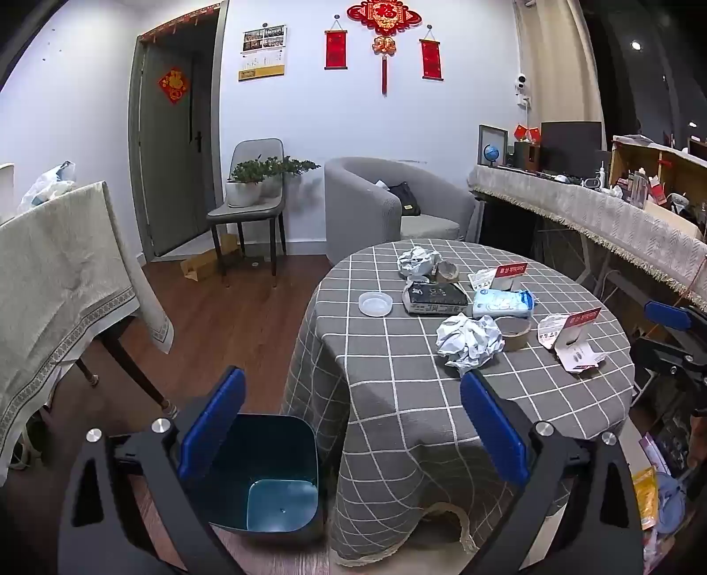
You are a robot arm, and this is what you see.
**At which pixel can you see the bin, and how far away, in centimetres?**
[264, 477], 55 cm

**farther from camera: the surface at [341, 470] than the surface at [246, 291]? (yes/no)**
No.

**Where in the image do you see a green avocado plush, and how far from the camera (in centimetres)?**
I'd need a view that shows the green avocado plush, and this one doesn't.

